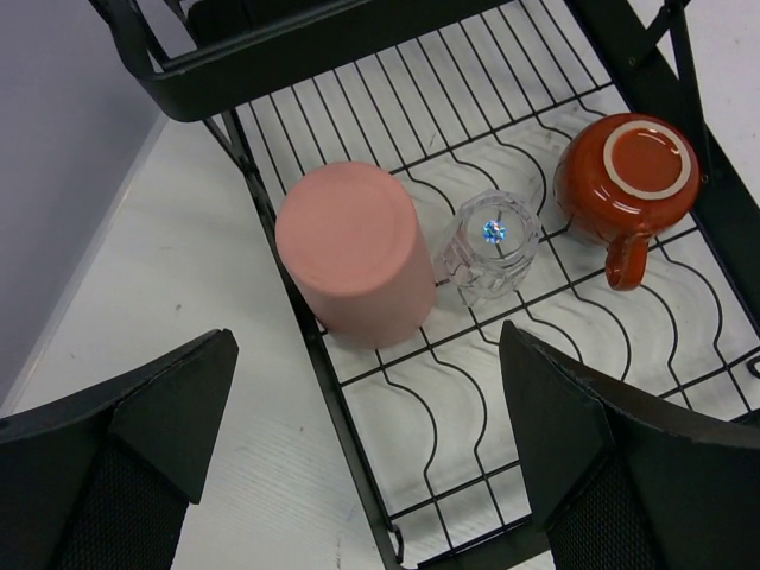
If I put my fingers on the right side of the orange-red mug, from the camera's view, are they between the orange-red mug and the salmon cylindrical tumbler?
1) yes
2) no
2) no

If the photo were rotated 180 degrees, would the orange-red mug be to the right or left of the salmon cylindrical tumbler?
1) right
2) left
2) left

